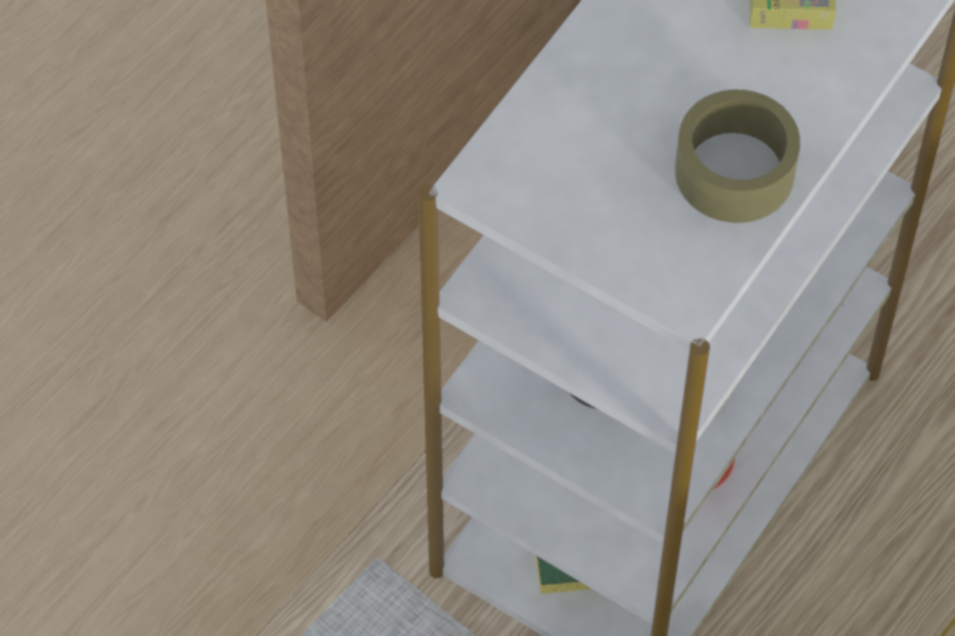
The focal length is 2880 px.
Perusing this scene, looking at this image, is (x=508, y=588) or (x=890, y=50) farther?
(x=508, y=588)

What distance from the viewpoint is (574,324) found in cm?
246.6

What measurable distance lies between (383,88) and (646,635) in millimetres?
1148

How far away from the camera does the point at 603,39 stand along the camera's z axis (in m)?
2.399

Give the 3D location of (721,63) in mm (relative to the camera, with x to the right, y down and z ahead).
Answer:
(203, -212, 2388)

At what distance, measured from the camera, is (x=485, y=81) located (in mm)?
4100

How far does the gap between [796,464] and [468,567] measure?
14.22 inches

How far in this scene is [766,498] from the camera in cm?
297.4

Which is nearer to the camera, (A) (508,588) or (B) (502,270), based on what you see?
(B) (502,270)

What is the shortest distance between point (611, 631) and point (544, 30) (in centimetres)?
146.9

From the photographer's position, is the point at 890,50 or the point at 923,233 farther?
the point at 923,233

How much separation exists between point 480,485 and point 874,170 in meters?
0.513

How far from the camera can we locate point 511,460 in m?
2.797

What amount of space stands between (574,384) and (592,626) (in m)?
0.531

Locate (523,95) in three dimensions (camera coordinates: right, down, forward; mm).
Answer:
(38, -183, 2371)

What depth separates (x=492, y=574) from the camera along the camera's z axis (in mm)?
2930

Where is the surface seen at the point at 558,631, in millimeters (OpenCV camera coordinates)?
(82, 316, 2899)

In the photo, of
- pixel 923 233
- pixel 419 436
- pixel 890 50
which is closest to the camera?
pixel 890 50

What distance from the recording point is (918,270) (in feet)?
10.268

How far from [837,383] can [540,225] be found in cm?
81.7

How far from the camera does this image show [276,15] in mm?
3523

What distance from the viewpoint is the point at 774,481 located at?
117.48 inches

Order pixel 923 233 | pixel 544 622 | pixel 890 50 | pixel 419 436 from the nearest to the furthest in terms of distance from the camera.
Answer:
pixel 890 50, pixel 544 622, pixel 923 233, pixel 419 436
